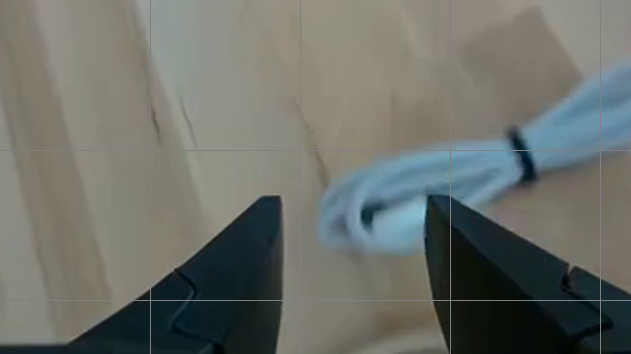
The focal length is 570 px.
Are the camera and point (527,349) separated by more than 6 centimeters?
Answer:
Yes
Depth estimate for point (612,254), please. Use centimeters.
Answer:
17.2 centimeters
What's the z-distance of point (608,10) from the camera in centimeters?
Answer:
18.0 centimeters
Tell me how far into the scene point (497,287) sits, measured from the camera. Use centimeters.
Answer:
8.2 centimeters
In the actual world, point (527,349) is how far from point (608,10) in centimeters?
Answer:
14.5 centimeters
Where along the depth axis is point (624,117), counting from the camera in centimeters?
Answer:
16.0 centimeters
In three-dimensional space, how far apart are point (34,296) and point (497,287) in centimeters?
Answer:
20.0 centimeters
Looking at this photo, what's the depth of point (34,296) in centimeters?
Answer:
22.6 centimeters
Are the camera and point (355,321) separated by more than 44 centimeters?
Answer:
No
